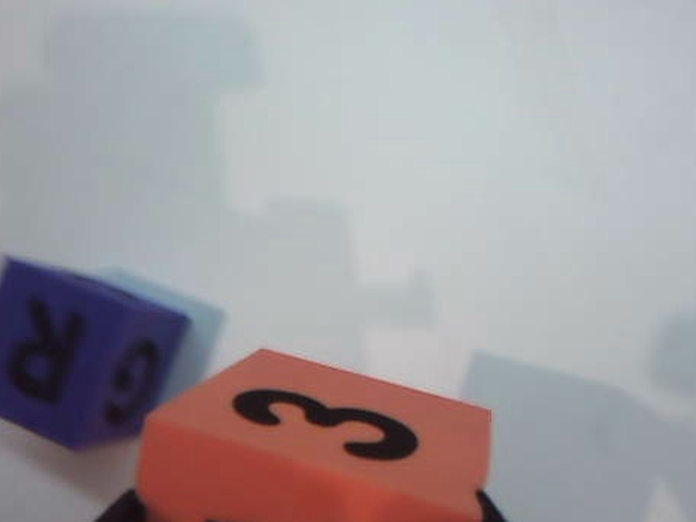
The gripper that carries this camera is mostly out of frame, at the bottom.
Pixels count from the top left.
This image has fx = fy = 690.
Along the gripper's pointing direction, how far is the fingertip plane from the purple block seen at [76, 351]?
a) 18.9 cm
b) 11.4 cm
b
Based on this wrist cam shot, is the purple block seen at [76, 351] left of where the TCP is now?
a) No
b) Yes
b
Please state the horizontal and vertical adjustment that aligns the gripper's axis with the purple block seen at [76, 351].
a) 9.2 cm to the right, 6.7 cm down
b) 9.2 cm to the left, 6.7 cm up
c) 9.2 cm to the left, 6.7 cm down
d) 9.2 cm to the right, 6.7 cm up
c
